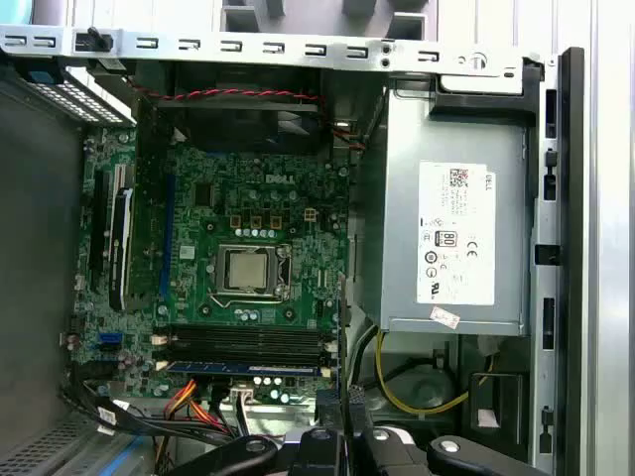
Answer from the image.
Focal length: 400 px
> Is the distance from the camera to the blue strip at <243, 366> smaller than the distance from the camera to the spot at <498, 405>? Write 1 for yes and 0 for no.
0
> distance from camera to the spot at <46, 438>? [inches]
Close to 12.1 in.
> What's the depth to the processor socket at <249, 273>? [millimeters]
I'd estimate 350 mm.
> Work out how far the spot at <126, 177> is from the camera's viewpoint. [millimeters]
Approximately 344 mm.
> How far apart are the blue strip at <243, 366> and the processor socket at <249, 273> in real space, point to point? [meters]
Roughly 0.081 m.
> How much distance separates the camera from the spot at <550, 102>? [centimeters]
Looks like 21.1 cm.
